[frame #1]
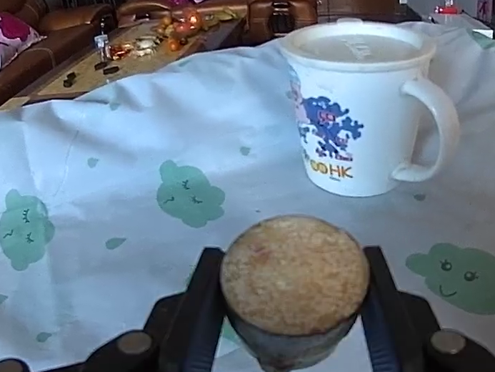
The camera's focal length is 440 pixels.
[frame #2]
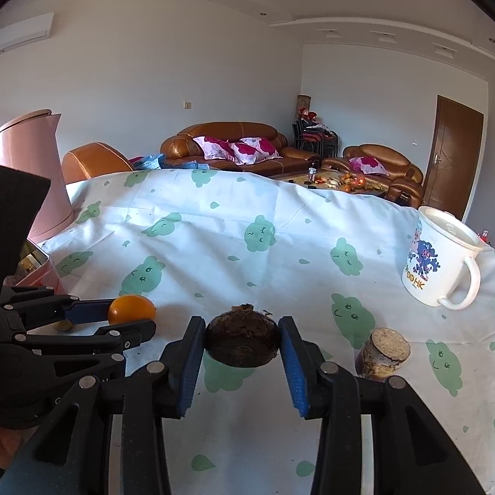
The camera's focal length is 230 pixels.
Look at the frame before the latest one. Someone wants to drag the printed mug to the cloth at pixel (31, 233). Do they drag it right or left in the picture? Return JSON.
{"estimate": "left"}
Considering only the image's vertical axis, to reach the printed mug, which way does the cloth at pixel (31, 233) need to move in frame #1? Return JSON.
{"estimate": "up"}
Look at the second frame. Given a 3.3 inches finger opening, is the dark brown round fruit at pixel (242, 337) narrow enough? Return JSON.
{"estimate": true}
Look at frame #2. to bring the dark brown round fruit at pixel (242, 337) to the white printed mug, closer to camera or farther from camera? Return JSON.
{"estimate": "farther"}
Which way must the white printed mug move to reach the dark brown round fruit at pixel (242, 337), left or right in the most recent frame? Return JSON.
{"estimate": "left"}
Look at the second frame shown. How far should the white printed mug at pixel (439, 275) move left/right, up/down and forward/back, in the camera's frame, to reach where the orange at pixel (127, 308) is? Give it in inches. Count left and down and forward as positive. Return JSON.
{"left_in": 12, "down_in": 1, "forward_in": -1}
